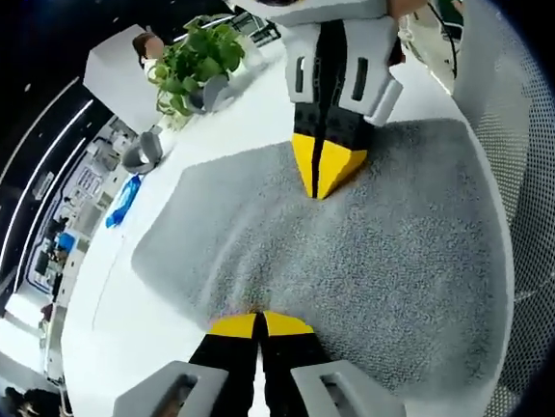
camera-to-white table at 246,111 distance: 14.6 inches.
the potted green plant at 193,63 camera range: 17.4 inches.
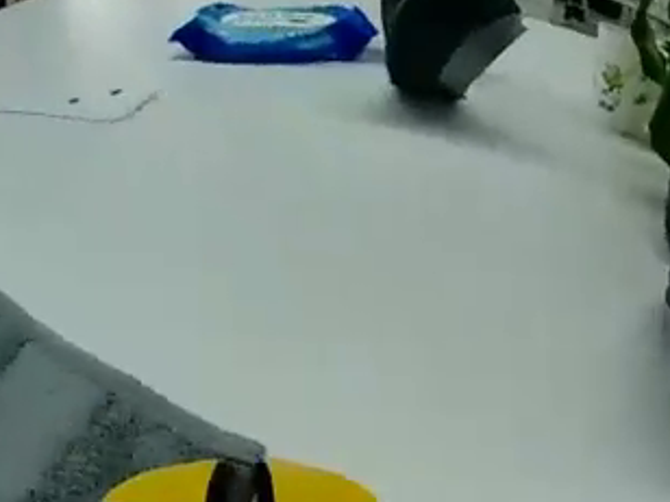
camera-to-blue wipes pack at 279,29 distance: 14.7 inches.
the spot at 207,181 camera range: 8.9 inches.
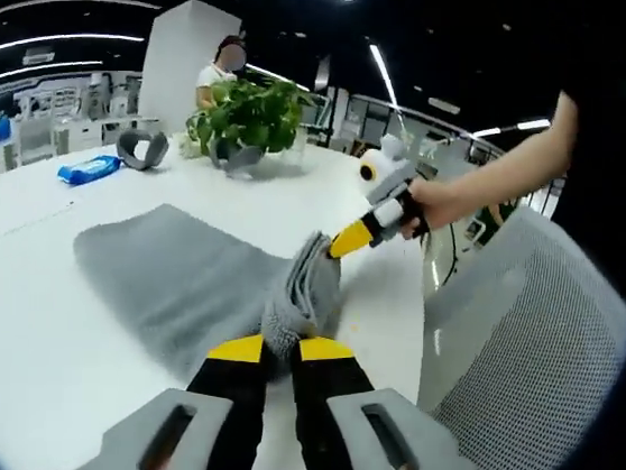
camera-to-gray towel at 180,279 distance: 8.7 inches.
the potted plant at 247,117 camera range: 23.3 inches.
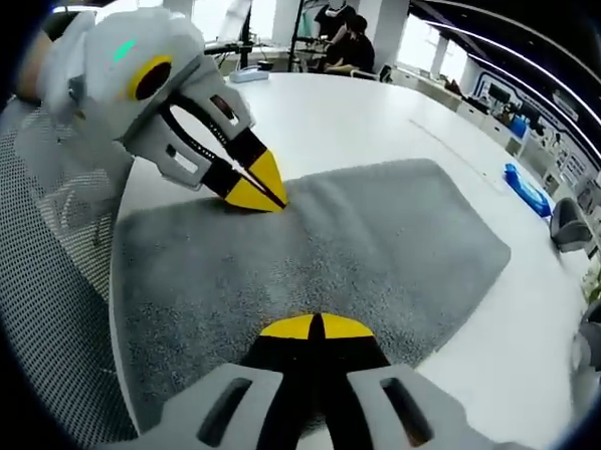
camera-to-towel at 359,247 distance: 6.4 inches.
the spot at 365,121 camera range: 13.9 inches.
